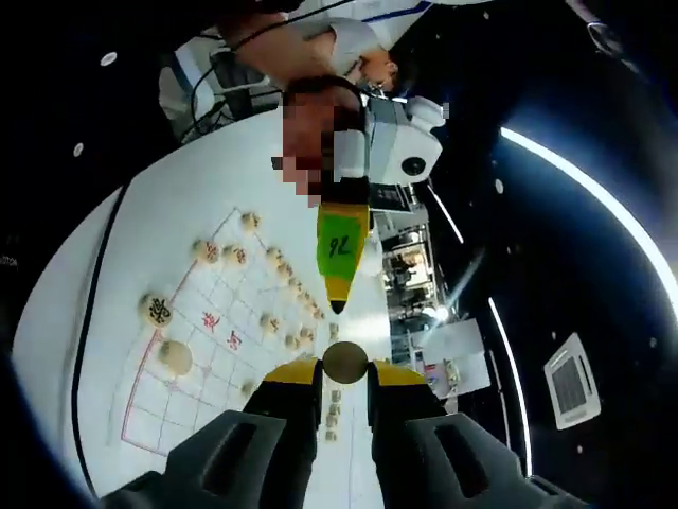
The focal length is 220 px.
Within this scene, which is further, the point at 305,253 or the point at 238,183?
the point at 305,253

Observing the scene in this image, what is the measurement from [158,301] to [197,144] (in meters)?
0.183

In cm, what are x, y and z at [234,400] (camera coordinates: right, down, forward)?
(-11.0, 14.3, 16.8)

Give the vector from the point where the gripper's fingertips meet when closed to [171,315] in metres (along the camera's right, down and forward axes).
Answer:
(-0.144, -0.010, 0.001)

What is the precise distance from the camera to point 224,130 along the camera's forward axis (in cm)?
24.5

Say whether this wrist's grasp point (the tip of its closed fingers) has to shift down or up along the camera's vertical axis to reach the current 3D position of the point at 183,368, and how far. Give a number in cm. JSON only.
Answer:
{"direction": "down", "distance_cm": 3.1}

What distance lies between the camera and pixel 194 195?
0.188 m

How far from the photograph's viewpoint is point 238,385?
0.182 meters

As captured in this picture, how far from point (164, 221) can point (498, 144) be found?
363.5cm

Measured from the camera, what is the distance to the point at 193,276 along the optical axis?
0.563ft

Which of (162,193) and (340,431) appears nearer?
(162,193)

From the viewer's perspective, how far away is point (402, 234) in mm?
5490

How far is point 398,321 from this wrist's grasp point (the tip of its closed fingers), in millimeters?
5102

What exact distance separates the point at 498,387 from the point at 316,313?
5.303m

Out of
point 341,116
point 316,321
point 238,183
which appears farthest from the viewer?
point 316,321

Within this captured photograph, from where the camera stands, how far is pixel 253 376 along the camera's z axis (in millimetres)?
207

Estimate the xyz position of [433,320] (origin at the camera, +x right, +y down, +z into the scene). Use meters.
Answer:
(2.035, 1.482, 4.701)

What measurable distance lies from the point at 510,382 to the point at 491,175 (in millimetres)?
3950

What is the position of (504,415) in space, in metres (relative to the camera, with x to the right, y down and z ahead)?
(3.402, 3.387, 2.900)

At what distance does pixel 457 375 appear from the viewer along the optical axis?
10.610 ft

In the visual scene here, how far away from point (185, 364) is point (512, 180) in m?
3.530

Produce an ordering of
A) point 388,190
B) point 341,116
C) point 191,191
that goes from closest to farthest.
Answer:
point 341,116 → point 191,191 → point 388,190

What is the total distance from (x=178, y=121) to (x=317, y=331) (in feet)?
1.547

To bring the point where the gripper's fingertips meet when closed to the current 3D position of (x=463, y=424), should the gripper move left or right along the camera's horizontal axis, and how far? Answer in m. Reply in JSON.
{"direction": "right", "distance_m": 0.025}

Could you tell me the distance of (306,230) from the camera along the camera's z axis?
1.498ft

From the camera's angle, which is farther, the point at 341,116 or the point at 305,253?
the point at 305,253

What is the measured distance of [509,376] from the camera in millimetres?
3090
